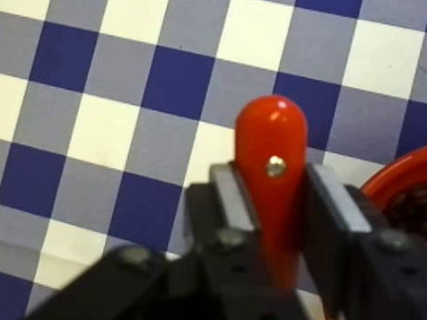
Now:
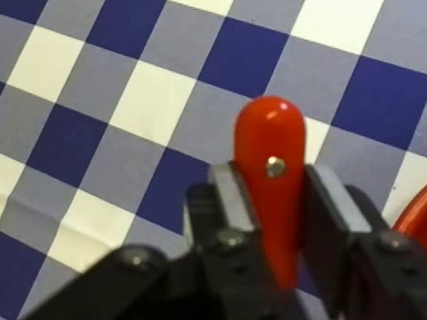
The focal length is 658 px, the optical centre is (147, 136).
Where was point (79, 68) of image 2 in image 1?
[27, 106]
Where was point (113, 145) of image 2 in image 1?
[74, 175]
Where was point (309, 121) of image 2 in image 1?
hidden
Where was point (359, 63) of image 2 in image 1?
[277, 78]
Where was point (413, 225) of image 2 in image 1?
hidden
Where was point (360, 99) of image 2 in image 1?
hidden
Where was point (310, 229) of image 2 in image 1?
on the gripper
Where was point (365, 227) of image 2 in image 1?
on the gripper
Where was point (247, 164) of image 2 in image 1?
on the gripper
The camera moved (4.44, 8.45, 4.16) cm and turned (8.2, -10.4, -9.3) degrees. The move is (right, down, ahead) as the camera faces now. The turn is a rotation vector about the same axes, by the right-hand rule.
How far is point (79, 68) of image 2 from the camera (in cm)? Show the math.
Same point in image 1: (27, 106)
Lens distortion: small
With the camera's turn undone = (27, 106) rotated by (-8.2, 10.4, 9.3) degrees = (146, 191)
Parallax in y = 191 - 68 = 123 px
Pixels from centre = 191 - 136 = 55 px
Depth = (focal length · move down - pixels from centre · move ahead) / parallax = (658 · 8.45 - 55 · 4.16) / 123 = (5560.1 - 228.8) / 123 = 5331.3 / 123 = 43.3 cm
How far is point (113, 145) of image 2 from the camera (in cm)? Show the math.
Same point in image 1: (74, 175)
Lens distortion: small
With the camera's turn undone = (74, 175) rotated by (-8.2, 10.4, 9.3) degrees = (180, 268)
Parallax in y = 268 - 145 = 123 px
Pixels from centre = 268 - 136 = 132 px
Depth = (focal length · move down - pixels from centre · move ahead) / parallax = (658 · 8.45 - 132 · 4.16) / 123 = (5560.1 - 549.12) / 123 = 5010.98 / 123 = 40.7 cm
